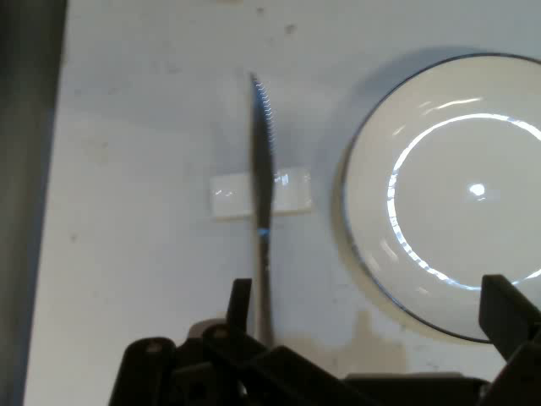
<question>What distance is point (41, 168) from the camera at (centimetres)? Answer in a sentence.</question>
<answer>The camera is separated from point (41, 168) by 40.7cm.</answer>
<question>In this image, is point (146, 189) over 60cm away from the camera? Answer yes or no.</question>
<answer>no</answer>
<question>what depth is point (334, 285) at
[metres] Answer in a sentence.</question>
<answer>The distance between the lens and point (334, 285) is 0.363m.</answer>
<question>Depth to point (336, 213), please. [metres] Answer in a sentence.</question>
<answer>Point (336, 213) has a depth from the camera of 0.369m.</answer>
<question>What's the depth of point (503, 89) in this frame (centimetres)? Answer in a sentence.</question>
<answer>The estimated depth of point (503, 89) from the camera is 33.9cm.</answer>
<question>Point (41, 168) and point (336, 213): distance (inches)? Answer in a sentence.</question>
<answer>Going straight from point (41, 168) to point (336, 213) covers 9.2in.</answer>
